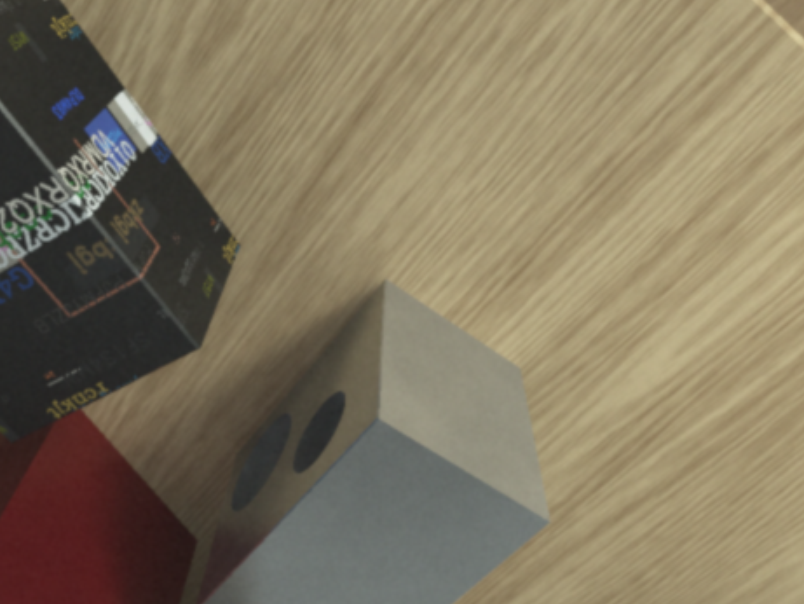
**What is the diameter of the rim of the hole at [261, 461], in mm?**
39

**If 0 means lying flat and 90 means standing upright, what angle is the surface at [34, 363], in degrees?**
0

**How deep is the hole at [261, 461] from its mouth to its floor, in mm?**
7

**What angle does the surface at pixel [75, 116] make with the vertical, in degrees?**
0

